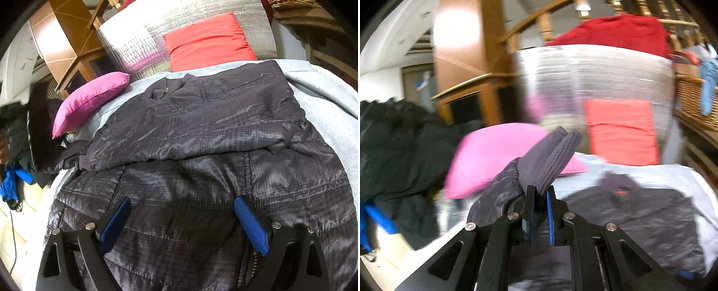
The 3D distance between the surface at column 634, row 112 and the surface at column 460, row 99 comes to 42.2 in.
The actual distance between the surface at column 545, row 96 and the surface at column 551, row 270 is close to 35.6 in.
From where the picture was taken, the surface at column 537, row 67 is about 29.7 in away.
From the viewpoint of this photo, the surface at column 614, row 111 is 26.2 in away.
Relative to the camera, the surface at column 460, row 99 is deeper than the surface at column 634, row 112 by 5.5 in.
